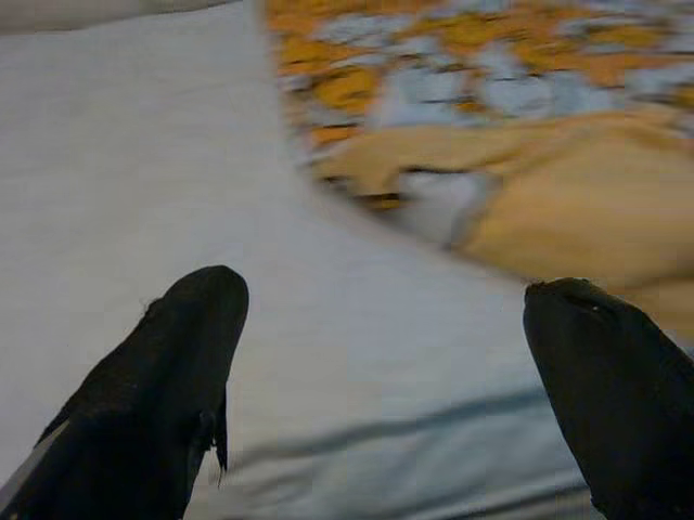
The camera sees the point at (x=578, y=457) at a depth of 8.0cm.
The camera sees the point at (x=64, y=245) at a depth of 45.2cm.
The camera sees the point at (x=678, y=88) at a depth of 51.5cm.
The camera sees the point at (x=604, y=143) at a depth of 39.5cm.
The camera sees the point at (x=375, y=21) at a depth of 83.4cm.
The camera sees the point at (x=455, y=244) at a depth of 37.1cm.
